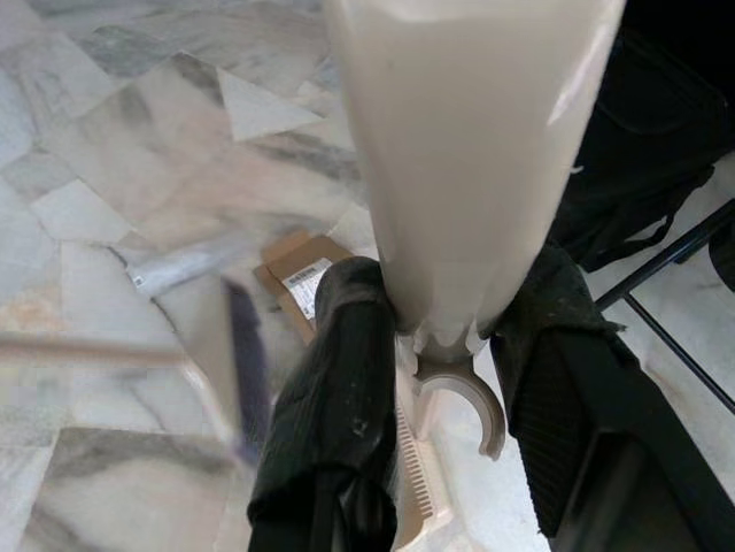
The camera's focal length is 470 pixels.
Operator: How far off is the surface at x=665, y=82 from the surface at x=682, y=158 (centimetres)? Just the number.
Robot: 19.0
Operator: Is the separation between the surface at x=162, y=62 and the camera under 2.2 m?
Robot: yes
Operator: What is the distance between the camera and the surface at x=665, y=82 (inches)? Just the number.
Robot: 36.0
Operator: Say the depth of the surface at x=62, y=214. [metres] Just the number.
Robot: 0.903
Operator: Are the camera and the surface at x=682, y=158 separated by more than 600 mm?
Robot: yes
